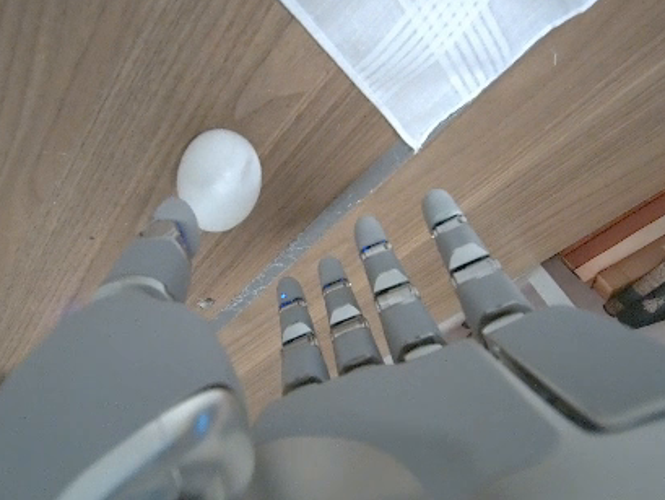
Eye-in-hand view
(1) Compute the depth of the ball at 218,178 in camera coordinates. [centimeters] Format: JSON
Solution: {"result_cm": 17.3}
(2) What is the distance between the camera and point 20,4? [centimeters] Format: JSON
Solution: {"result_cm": 13.0}
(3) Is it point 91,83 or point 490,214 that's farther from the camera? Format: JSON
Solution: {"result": "point 490,214"}
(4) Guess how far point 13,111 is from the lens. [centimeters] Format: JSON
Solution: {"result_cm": 15.2}
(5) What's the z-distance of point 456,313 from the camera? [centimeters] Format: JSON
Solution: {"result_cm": 46.1}
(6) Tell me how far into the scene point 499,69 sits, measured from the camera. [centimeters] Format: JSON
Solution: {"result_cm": 22.6}
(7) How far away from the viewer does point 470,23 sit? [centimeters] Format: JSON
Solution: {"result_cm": 20.2}
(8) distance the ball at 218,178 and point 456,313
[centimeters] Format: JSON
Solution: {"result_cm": 36.7}
